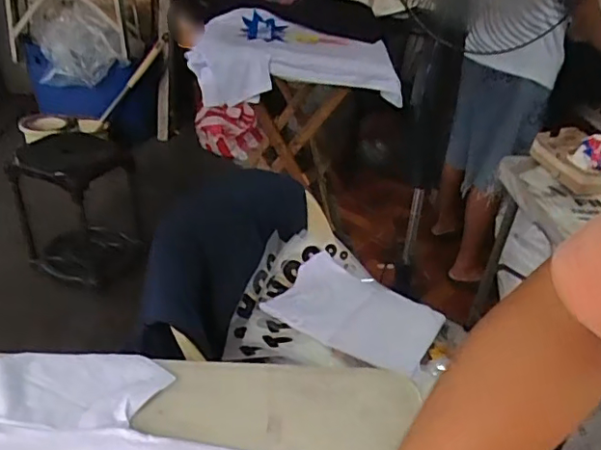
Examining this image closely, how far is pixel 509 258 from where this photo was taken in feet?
4.803

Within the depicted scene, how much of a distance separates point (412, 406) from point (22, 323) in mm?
1813

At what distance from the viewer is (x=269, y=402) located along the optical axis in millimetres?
622

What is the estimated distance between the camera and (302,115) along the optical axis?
2.846 metres

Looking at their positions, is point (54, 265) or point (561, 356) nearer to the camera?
point (561, 356)

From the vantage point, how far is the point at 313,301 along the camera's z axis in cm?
100.3

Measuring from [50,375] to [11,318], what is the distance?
5.215 ft

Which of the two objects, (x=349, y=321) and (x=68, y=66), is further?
(x=68, y=66)

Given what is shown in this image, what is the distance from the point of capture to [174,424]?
59.3cm

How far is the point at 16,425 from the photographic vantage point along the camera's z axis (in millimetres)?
569

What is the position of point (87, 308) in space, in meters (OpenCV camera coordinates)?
(-0.785, 0.310, 2.049)

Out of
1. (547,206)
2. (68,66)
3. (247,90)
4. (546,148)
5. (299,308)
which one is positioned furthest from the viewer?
(68,66)

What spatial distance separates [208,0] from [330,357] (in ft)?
7.254

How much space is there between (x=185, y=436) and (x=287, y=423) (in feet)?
0.362

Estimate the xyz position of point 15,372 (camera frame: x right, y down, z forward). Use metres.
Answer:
(-0.320, 0.167, 0.624)

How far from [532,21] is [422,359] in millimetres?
662

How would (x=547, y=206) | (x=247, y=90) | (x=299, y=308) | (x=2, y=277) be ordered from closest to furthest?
(x=299, y=308)
(x=547, y=206)
(x=247, y=90)
(x=2, y=277)

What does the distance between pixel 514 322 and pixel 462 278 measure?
1.877m

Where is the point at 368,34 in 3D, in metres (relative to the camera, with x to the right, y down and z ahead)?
(0.288, -0.800, 2.373)

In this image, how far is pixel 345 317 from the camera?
38.82 inches

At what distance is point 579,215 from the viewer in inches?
43.90

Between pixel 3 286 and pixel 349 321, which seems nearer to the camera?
pixel 349 321

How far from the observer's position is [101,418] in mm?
582
